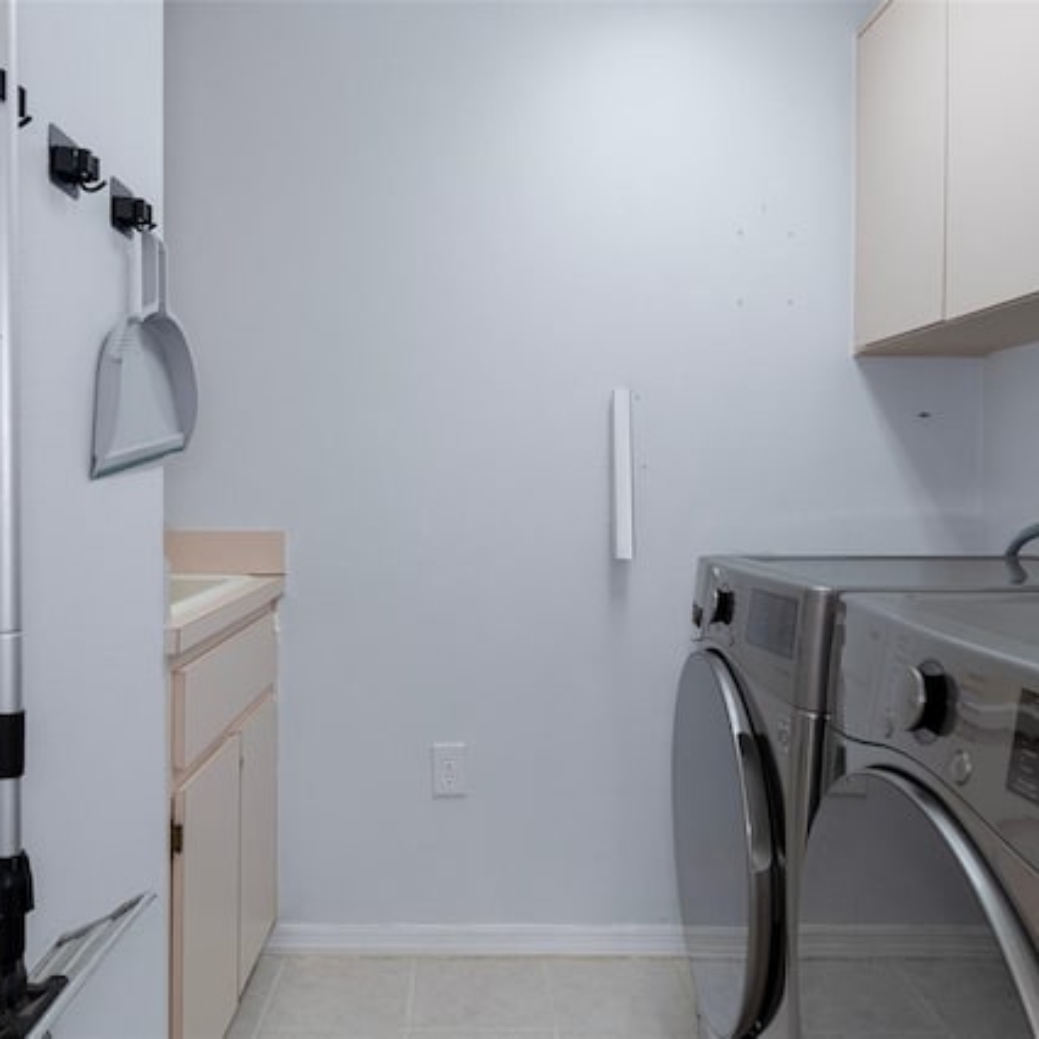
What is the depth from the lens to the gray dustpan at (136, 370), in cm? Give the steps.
Edges: (152, 231), (142, 465)
True span parallel to the image plane ≈ 29.4 cm
Span in the image = sqrt((152 - 142)^2 + (465 - 231)^2) = 234 px
Focal length ≈ 890 px
Distance from the camera = focal length * true span / span in the image = 890 * 29.4 / 234 = 111.8 cm
